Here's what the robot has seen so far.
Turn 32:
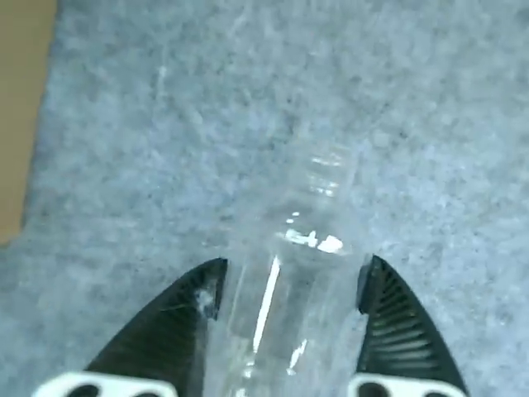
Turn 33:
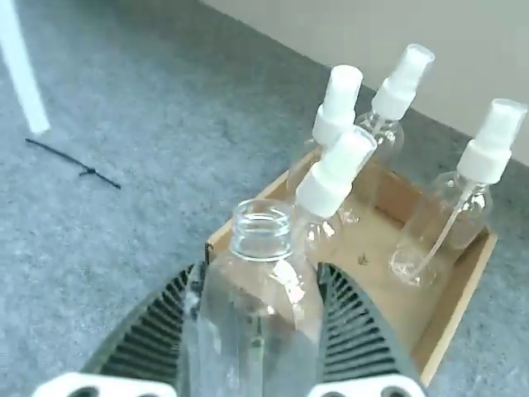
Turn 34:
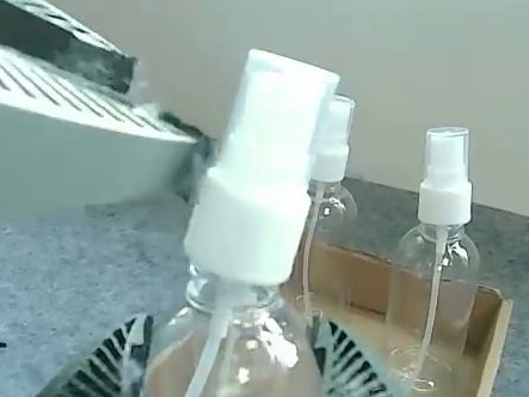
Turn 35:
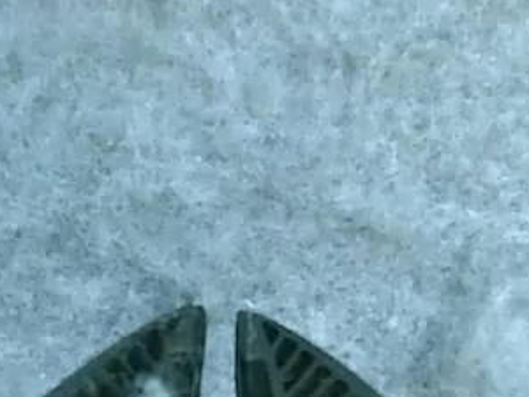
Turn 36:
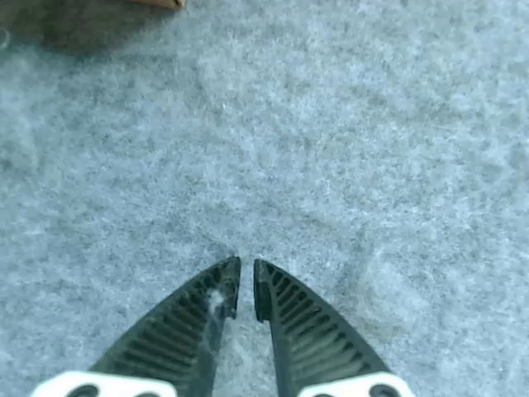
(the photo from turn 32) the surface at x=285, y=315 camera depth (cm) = 13.5
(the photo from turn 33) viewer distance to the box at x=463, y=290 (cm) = 24.7
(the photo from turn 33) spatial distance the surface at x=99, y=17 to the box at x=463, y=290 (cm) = 53.6
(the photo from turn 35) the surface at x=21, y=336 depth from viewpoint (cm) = 13.3
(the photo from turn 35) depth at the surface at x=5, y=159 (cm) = 13.7
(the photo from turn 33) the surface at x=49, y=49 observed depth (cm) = 44.5
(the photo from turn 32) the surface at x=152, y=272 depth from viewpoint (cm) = 13.5
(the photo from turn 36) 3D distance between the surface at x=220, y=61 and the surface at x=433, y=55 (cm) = 8.4
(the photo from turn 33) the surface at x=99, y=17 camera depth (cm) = 50.4
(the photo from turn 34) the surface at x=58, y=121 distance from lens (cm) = 8.4
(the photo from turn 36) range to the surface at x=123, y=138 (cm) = 13.8
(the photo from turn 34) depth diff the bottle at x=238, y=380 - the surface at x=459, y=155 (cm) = -13.3
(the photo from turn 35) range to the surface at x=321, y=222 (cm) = 13.7
